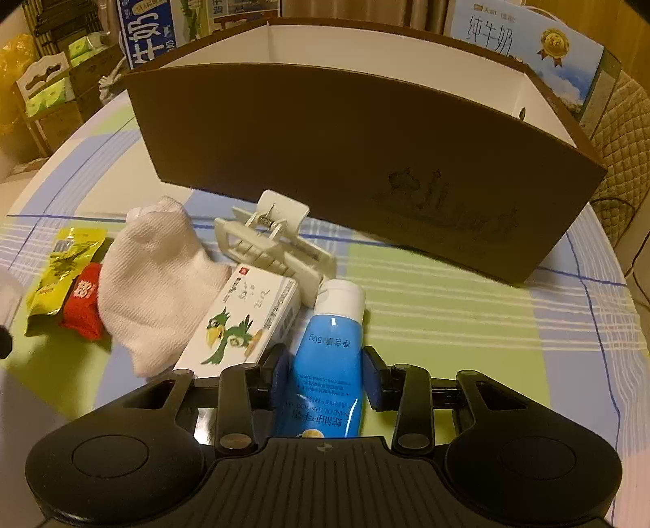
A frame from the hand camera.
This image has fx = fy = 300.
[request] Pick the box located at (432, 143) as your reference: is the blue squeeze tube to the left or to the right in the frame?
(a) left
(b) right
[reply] a
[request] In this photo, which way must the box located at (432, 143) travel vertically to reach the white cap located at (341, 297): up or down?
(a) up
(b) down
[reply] b
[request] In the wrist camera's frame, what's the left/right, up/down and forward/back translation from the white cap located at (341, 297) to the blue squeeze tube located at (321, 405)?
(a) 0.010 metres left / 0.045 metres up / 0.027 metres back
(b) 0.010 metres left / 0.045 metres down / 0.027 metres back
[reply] b
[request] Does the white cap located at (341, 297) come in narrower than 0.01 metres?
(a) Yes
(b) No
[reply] b
